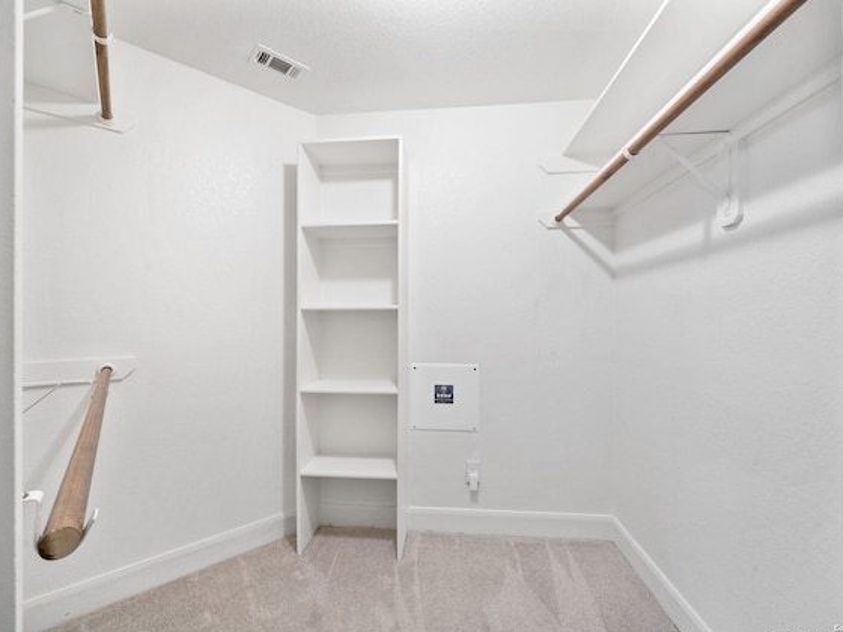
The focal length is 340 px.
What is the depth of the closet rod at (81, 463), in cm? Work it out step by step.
Edges: (112, 367), (43, 559)
Actual span: about 33.9 cm
Apparent span = sqrt((112 - 43)^2 + (559 - 367)^2) = 204 px
Distance = focal length * actual span / apparent span = 340 * 33.9 / 204 = 56.5 cm
